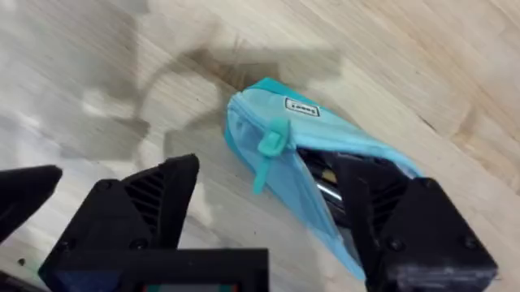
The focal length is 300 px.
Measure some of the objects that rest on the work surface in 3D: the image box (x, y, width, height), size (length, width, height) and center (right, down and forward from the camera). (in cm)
light blue pencil case: [225, 78, 195, 202]; [17.2, 9.3, 11.0]; [4.6, 1.5, 26.1] cm

